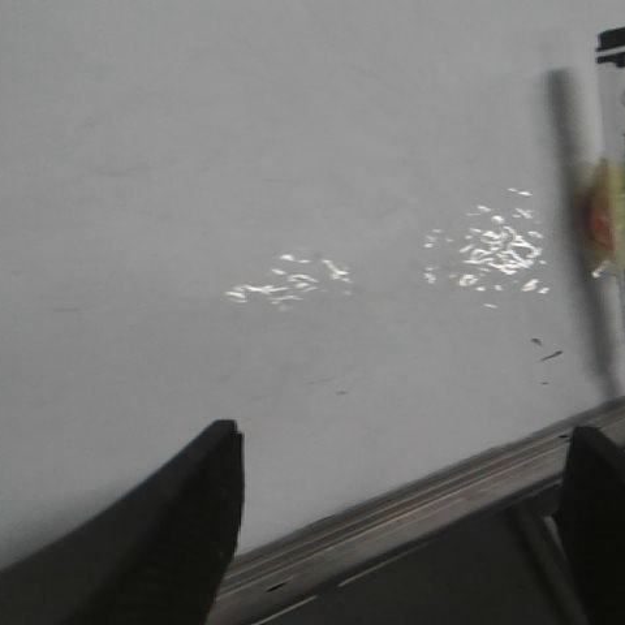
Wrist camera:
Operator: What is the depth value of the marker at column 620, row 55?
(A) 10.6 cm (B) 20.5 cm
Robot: (B)
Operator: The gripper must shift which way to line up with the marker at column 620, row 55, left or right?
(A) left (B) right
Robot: (B)
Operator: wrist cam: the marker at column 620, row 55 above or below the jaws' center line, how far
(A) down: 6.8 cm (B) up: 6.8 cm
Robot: (B)
